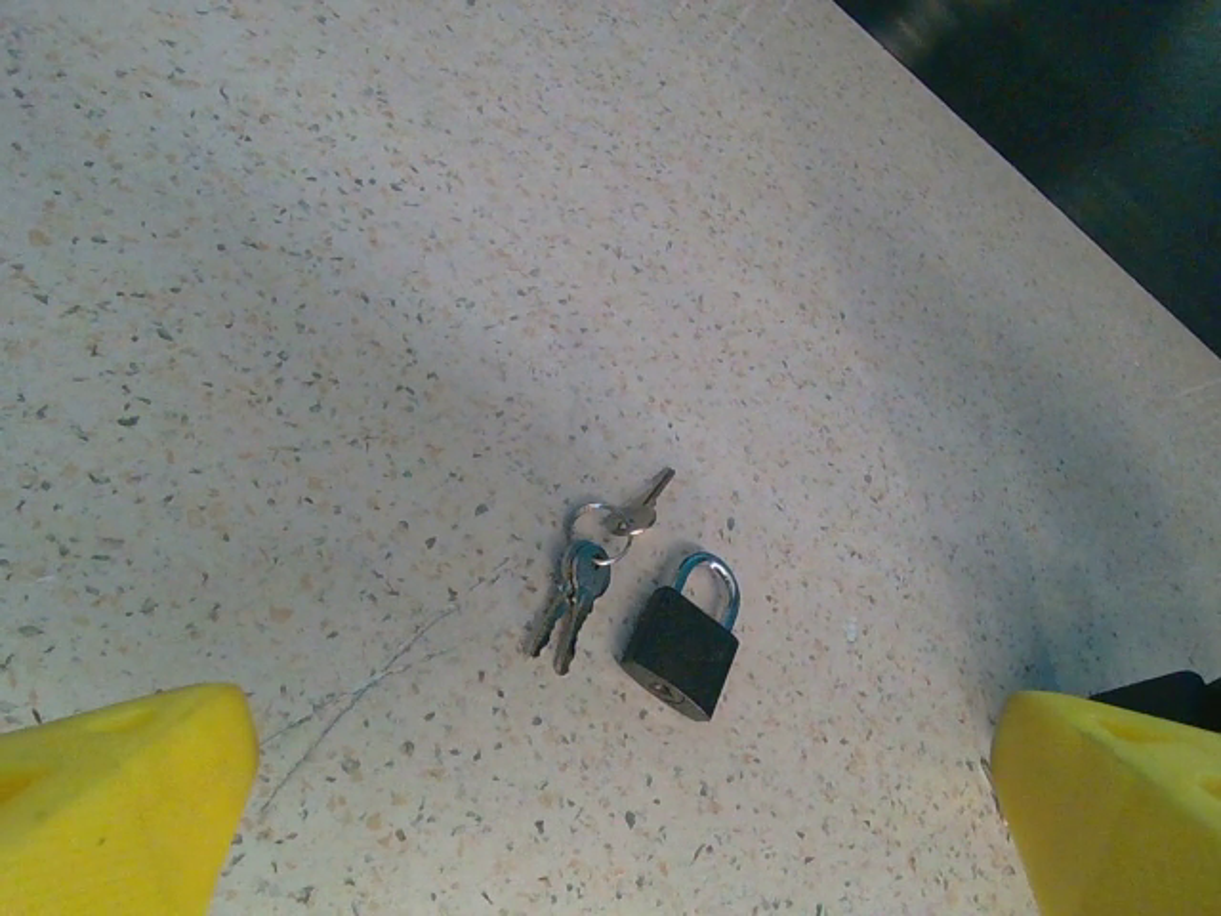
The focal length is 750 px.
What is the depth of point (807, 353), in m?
0.329
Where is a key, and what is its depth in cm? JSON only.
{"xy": [592, 581], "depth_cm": 22.5}
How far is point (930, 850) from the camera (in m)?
0.260
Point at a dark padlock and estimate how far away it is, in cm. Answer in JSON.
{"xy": [680, 653], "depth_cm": 22.2}
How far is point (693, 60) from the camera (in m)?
0.371
